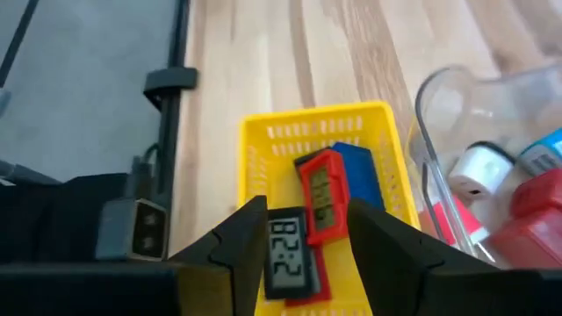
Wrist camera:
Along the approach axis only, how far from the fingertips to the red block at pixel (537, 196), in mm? ~73mm.
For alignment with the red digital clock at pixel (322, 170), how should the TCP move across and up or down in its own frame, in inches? 0.8in right, 1.1in down.
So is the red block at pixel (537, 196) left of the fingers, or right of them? Right.
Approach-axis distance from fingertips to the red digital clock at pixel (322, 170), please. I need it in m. ~0.102m.
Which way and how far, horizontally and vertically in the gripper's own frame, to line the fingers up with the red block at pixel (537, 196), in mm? 161mm right, 33mm down.
